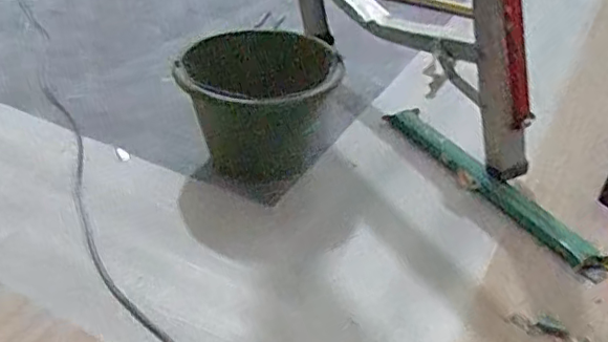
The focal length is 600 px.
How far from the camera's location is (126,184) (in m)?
0.924

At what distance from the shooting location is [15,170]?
3.080ft

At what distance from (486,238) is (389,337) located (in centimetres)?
23.3

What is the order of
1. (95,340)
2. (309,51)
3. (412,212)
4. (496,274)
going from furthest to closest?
(309,51)
(412,212)
(496,274)
(95,340)

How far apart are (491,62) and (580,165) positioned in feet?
0.975

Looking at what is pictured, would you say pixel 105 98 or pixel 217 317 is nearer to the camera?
pixel 217 317

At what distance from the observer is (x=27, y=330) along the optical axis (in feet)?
2.210

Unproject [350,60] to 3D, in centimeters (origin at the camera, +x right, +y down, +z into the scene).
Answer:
(9.8, -23.5, 128.5)

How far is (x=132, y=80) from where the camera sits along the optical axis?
115.6 cm

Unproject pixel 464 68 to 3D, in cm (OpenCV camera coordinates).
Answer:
(22.8, -14.5, 86.8)

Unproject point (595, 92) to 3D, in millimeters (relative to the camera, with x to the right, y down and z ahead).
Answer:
(588, -157, 1248)

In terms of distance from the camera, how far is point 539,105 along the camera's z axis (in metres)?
1.162

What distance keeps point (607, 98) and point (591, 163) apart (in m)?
0.284

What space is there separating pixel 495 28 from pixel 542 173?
0.283 m

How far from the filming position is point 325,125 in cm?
104.5

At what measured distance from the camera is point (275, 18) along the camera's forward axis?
60.43 inches

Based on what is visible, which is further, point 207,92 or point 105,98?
point 105,98

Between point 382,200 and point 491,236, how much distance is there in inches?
6.23

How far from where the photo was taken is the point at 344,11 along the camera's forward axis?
4.204 ft

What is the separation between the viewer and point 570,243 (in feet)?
2.741

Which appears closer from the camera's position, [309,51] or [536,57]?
[309,51]

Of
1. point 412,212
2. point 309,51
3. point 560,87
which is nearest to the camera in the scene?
point 412,212

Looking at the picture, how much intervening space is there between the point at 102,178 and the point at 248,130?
252 millimetres
